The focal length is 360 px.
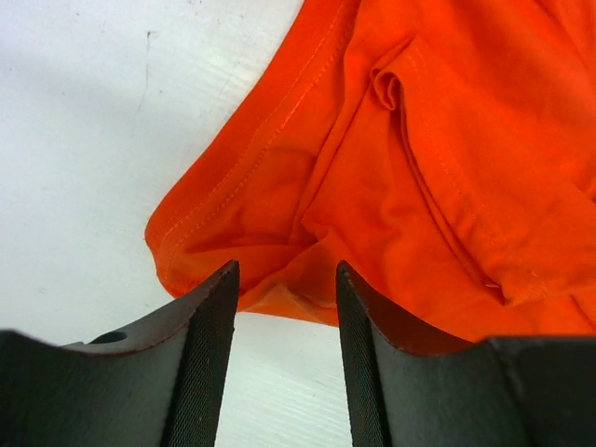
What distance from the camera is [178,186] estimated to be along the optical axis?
193mm

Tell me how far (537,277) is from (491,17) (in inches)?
4.76

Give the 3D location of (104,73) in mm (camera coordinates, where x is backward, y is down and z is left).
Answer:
(-187, -80, 104)

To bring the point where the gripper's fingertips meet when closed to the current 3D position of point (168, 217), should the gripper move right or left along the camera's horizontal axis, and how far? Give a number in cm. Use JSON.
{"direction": "left", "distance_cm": 6.4}

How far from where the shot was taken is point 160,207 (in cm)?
19.3

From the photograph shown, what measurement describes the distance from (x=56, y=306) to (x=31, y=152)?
0.092 meters

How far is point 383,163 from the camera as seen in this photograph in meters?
0.179

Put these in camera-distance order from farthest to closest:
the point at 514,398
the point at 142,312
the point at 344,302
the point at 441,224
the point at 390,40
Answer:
1. the point at 142,312
2. the point at 441,224
3. the point at 390,40
4. the point at 344,302
5. the point at 514,398

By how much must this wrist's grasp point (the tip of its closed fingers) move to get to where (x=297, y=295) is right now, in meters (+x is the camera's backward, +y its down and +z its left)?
(-0.037, 0.011, -0.005)

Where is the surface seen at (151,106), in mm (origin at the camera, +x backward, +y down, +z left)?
(-190, -63, 80)

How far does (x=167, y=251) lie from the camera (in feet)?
0.616

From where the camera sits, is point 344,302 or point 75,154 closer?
point 344,302

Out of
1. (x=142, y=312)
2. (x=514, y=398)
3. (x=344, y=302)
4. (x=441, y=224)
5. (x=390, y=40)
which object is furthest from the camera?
(x=142, y=312)

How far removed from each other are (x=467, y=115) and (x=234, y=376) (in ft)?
0.645

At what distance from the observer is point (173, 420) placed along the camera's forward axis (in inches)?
2.96

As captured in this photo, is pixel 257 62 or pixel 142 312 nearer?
pixel 257 62

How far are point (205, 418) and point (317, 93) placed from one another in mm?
145

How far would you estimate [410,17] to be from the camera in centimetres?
16.0

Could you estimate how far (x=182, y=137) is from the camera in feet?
0.632

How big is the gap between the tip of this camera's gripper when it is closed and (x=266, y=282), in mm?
40

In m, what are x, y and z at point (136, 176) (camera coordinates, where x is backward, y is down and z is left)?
(-0.198, -0.027, 0.092)

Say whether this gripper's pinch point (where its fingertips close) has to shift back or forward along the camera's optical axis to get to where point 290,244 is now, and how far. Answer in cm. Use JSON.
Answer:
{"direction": "forward", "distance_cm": 4.8}

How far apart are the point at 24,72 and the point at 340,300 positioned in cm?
20.0

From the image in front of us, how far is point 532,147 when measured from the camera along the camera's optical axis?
179mm

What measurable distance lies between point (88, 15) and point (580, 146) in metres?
0.255

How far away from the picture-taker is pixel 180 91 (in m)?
0.188
